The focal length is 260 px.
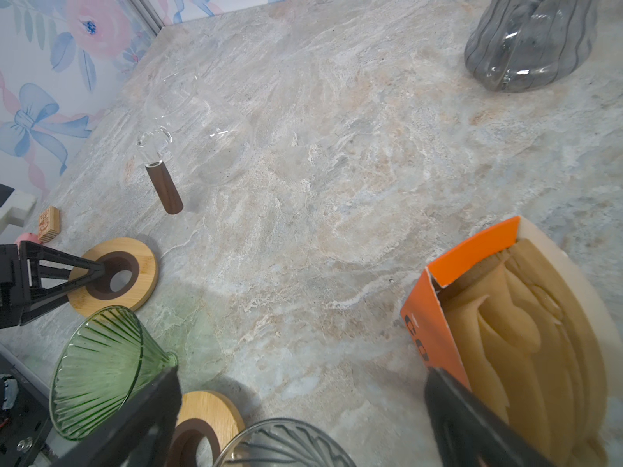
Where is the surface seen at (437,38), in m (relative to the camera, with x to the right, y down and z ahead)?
(0.168, -0.244, 0.354)

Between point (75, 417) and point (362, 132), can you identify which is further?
point (362, 132)

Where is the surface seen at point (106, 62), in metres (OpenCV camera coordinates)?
(-0.506, -0.397, 0.628)

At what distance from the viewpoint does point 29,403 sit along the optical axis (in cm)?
30.9

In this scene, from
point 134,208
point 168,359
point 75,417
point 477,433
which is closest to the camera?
point 477,433

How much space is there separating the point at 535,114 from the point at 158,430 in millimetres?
372

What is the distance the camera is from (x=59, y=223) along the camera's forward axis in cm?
45.8

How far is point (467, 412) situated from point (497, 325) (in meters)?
0.063

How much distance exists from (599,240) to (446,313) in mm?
185

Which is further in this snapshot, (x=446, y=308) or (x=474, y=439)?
(x=446, y=308)

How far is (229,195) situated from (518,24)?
13.21 inches

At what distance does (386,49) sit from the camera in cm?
37.6

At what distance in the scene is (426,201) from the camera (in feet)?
0.886

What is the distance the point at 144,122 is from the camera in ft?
1.653

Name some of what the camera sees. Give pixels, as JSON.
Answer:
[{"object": "filter box", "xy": [427, 327]}]

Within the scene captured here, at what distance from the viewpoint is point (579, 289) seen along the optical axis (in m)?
0.127

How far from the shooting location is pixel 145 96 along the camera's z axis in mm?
544

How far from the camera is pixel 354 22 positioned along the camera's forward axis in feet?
1.387
